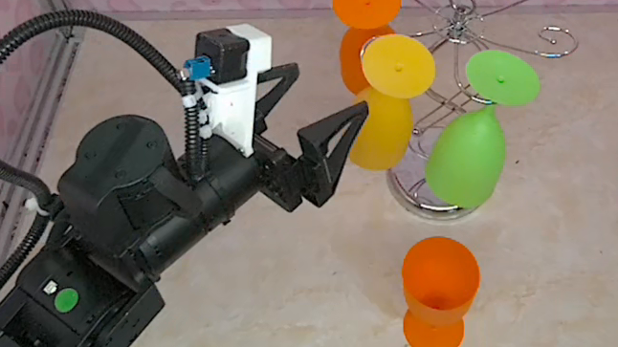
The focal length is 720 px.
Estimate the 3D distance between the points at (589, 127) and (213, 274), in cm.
58.5
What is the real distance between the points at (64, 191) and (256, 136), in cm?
14.0
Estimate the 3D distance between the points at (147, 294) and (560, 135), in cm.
74.2
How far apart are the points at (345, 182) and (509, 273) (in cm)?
25.6
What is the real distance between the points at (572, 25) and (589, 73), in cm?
11.9
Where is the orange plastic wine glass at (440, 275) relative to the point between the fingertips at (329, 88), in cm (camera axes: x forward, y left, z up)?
15.7, -11.0, -20.4
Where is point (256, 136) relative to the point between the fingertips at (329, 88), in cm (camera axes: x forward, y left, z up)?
-8.5, 4.9, -3.3
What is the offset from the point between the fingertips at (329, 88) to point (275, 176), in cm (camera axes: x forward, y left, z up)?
-8.1, 3.5, -6.3
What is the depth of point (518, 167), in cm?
103.2
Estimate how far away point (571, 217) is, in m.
0.987
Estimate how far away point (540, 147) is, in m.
1.060
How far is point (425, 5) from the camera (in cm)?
79.7
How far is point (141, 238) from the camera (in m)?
0.490
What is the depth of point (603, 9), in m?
1.254
